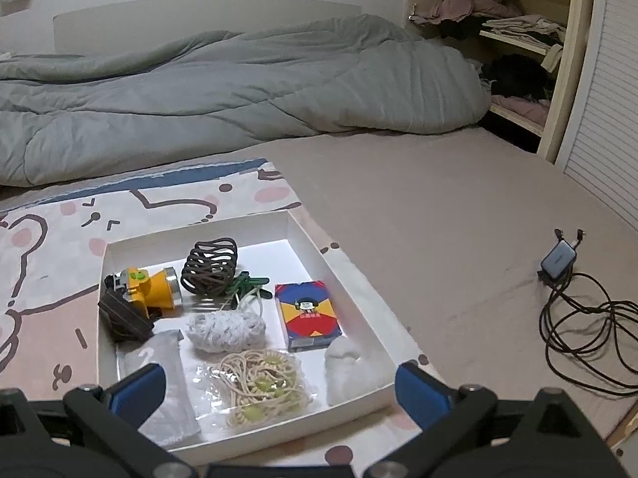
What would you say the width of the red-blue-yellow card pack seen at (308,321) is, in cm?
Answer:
approx. 5.9 centimeters
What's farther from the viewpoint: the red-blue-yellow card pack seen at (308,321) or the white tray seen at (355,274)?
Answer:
the white tray
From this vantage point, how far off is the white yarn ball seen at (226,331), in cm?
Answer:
approx. 36.6 centimeters
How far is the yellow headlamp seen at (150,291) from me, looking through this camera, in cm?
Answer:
approx. 40.7 centimeters
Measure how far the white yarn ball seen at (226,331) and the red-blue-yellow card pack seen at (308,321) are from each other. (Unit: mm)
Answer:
approx. 93 millimeters
